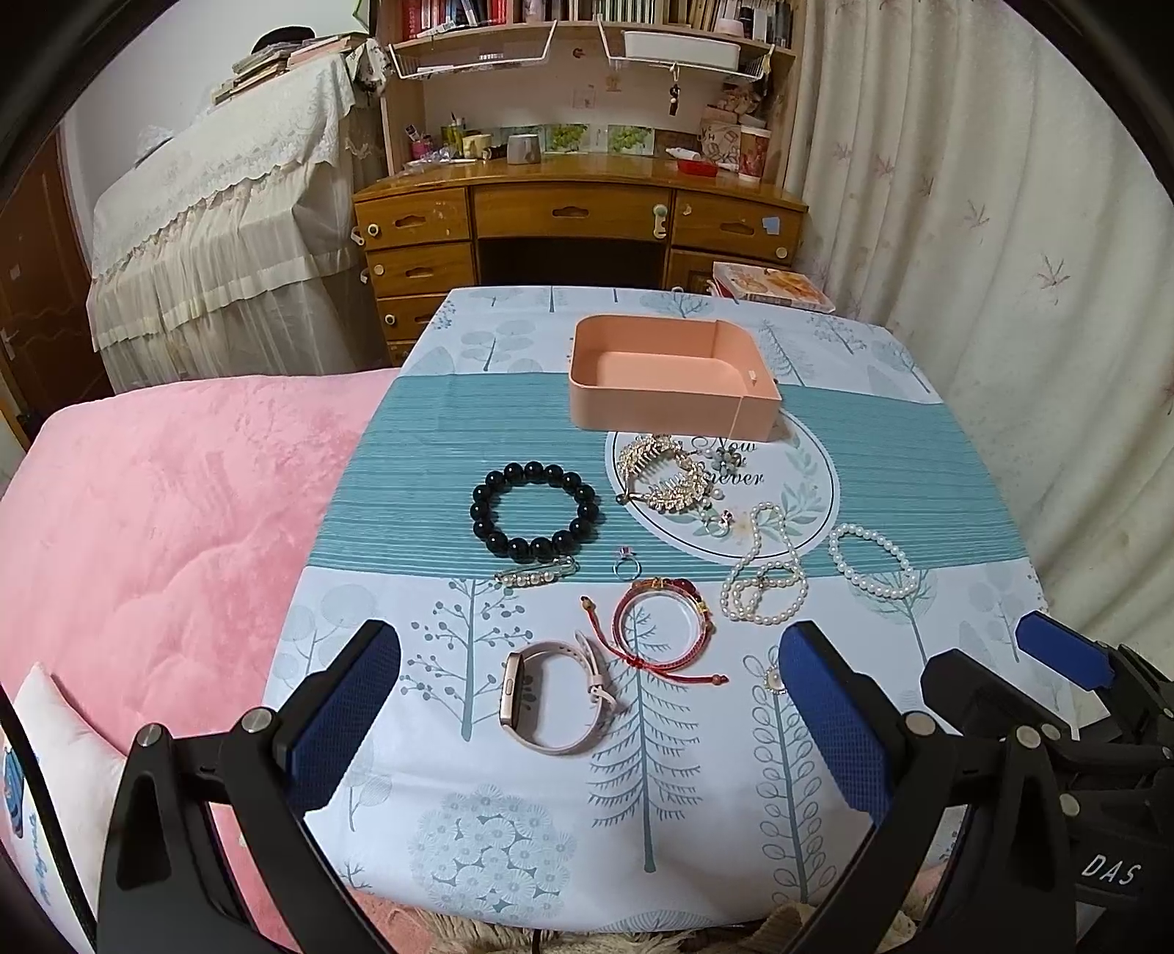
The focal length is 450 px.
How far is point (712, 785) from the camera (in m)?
0.208
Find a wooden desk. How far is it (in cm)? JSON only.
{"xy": [580, 211], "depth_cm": 94.5}
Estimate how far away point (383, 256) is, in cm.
103.2
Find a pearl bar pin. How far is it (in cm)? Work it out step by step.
Position in the image: (536, 574)
Edge pixels: (500, 583), (577, 563)
Apparent span = √((577 − 500)² + (583 − 563)²) = 80 px
Actual span ≈ 5.3 cm
Depth = focal length × actual span ÷ apparent span = 450 × 5.3 ÷ 80 = 29.8 cm
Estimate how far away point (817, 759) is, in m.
0.212
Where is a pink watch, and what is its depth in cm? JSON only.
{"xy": [558, 693], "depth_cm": 24.5}
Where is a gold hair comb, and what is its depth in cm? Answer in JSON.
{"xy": [662, 481], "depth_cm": 34.9}
